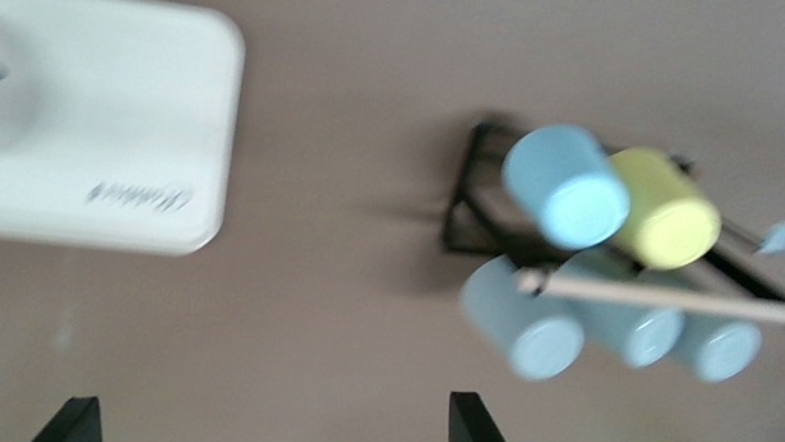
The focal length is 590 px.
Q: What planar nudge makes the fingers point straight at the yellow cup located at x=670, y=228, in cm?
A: Right: 26.5 cm, then up: 0.7 cm
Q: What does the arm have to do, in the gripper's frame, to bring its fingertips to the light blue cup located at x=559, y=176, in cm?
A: Right: 18.2 cm, then up: 4.4 cm, then forward: 25.6 cm
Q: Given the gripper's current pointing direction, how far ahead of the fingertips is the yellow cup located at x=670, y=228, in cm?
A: Approx. 25.8 cm
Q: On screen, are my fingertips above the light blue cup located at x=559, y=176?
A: No
